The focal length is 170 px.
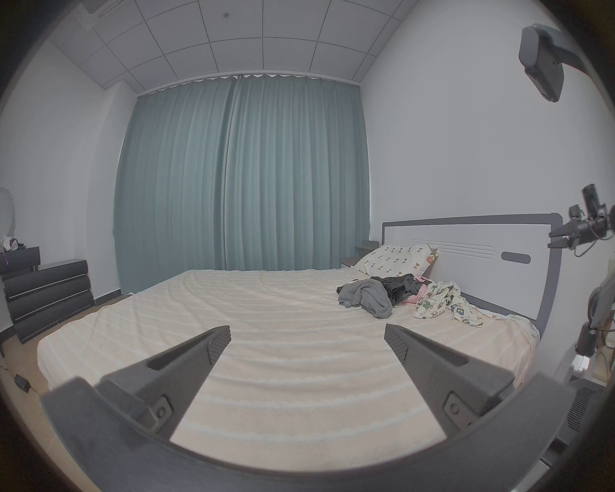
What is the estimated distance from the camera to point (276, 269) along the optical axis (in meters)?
1.782

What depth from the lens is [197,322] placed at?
0.571 m

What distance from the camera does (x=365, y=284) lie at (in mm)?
771

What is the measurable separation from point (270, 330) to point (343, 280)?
0.747m

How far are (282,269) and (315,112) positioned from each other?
6.425 ft

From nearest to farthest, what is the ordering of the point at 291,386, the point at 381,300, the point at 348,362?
the point at 291,386 < the point at 348,362 < the point at 381,300

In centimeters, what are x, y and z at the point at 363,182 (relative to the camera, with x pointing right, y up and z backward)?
(69.7, 76.7, -190.3)

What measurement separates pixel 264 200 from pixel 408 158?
1.451 m

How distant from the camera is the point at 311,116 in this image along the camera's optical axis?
5.657 feet

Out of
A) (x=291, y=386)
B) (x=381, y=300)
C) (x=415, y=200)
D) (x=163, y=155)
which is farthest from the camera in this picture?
(x=163, y=155)

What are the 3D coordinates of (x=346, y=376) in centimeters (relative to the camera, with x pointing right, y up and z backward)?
(10.1, -32.7, -34.3)

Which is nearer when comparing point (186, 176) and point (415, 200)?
point (415, 200)

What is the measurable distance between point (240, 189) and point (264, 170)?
1.097 feet

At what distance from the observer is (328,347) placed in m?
0.467

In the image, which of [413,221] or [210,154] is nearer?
[413,221]

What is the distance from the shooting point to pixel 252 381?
317mm

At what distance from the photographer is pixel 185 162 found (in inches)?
59.38

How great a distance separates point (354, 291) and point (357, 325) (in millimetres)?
232

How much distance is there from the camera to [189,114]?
144.8 cm

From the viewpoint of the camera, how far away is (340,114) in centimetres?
177.6

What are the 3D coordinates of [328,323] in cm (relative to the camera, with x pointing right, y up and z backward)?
(8.9, -30.8, -61.4)

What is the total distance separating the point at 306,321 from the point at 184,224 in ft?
5.634

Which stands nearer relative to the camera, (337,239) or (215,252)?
(215,252)
